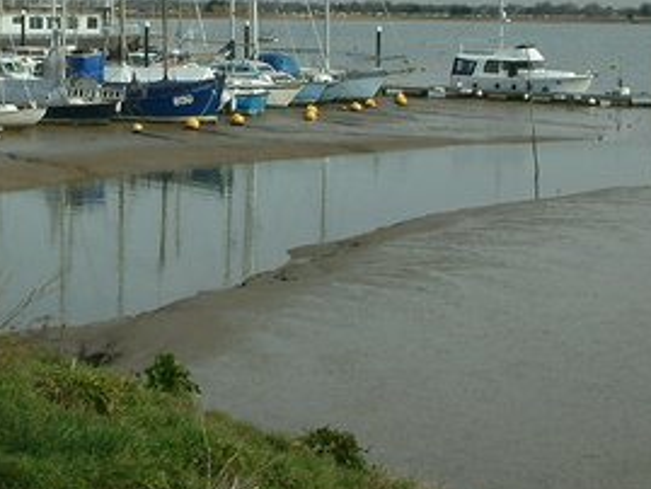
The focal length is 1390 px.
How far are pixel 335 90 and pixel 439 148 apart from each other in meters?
16.2

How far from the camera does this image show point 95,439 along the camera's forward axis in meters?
9.03

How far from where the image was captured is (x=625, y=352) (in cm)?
1957

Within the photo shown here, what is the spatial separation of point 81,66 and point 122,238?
29834mm

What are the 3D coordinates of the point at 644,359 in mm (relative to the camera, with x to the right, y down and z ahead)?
(4192, 1494, 19203)

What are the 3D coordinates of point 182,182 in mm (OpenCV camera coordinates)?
(-3933, -1693, 38289)

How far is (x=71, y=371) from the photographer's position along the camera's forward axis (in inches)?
450

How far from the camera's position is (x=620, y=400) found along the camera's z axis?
17001 mm

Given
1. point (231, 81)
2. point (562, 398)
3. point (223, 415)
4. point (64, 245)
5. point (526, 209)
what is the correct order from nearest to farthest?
1. point (223, 415)
2. point (562, 398)
3. point (64, 245)
4. point (526, 209)
5. point (231, 81)

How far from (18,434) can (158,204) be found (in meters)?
25.1

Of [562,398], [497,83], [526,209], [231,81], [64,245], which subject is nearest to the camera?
[562,398]

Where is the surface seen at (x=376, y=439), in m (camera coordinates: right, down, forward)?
(0.51, 2.01, 14.83)

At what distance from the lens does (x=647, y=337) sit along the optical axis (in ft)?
67.1

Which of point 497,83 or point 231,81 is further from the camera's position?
point 497,83

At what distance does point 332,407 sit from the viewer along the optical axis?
52.5 feet

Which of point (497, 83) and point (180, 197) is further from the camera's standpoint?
point (497, 83)

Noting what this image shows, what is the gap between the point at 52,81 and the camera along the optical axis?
51.3 m

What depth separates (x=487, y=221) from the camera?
32.5 meters

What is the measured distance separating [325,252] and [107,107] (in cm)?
2424

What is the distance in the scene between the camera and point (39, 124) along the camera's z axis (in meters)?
48.5

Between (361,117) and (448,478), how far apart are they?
161 feet

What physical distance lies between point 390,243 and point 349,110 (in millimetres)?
36695

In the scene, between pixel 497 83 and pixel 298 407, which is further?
pixel 497 83
